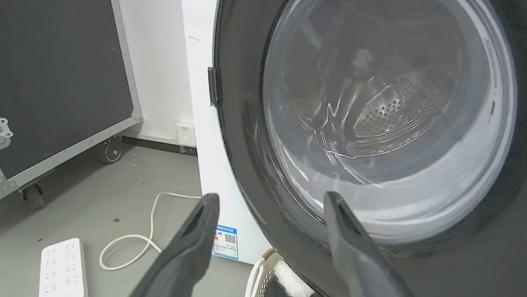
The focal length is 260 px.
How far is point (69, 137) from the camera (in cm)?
87.5
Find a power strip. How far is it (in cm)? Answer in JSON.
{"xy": [63, 295], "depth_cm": 57.9}
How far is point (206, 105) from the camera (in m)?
0.47
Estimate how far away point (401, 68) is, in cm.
39.2
